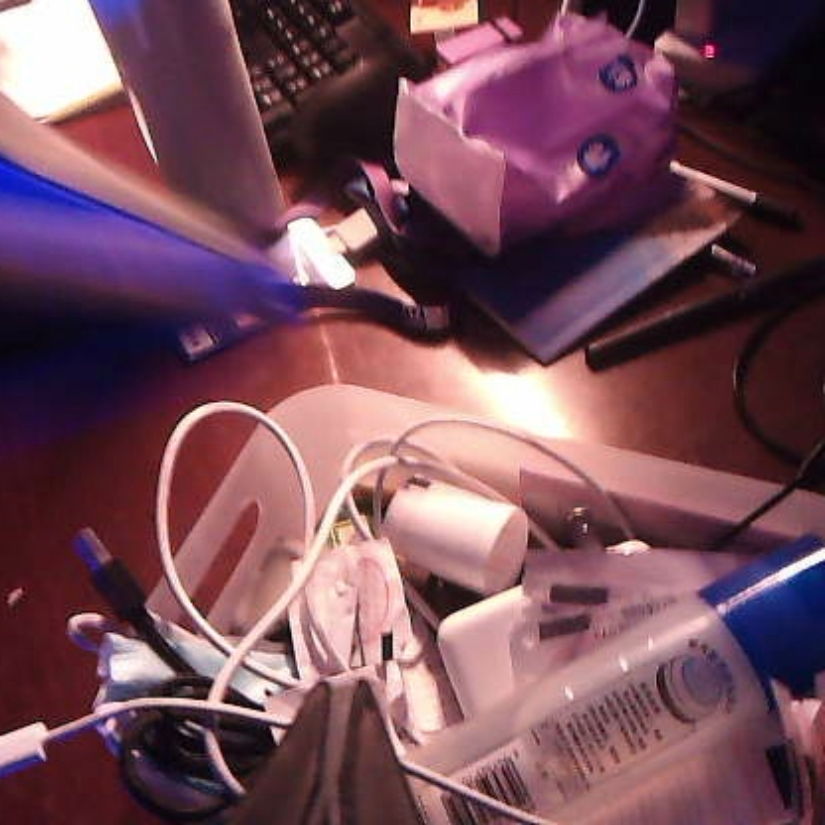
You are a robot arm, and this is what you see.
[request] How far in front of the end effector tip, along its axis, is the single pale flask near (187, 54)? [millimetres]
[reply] About 397 millimetres.
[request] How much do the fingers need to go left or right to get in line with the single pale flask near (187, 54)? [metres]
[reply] 0.119 metres left or so.
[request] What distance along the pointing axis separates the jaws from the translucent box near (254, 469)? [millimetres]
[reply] The translucent box near (254, 469): 200 millimetres.
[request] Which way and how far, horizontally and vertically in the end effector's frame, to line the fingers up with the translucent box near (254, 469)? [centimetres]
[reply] It's 5.9 centimetres left and 13.4 centimetres down in the gripper's frame.
